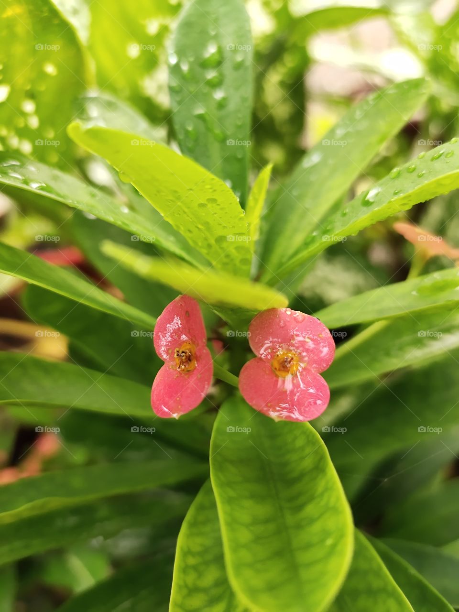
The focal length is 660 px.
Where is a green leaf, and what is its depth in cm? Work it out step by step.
Location: (335, 167)
Edge pixels: (262, 259), (418, 79)
Size in pixels = √((418 − 262)² + (259 − 79)²) = 238 px
Physical size ≈ 5.4 cm
Distance = focal length × physical size / size in pixels = 660 × 5.4 / 238 = 15.0 cm
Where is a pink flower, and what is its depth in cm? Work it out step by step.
Location: (180, 359)
Edge pixels: (176, 418), (184, 295)
Size in pixels = √((184 − 176)² + (418 − 295)²) = 123 px
Physical size ≈ 2.1 cm
Distance = focal length × physical size / size in pixels = 660 × 2.1 / 123 = 11.3 cm
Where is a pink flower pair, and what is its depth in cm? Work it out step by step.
Location: (259, 376)
Edge pixels: (158, 354), (327, 367)
Size in pixels = √((327 − 158)² + (367 − 354)²) = 169 px
Physical size ≈ 2.9 cm
Distance = focal length × physical size / size in pixels = 660 × 2.9 / 169 = 11.3 cm
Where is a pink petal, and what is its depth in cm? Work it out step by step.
Location: (283, 392)
Edge pixels: (239, 380), (327, 404)
Size in pixels = √((327 − 239)² + (404 − 380)²) = 91 px
Physical size ≈ 1.5 cm
Distance = focal length × physical size / size in pixels = 660 × 1.5 / 91 = 10.9 cm
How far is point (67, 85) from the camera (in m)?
0.171
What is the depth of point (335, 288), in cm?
17.7
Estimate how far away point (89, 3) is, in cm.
17.6
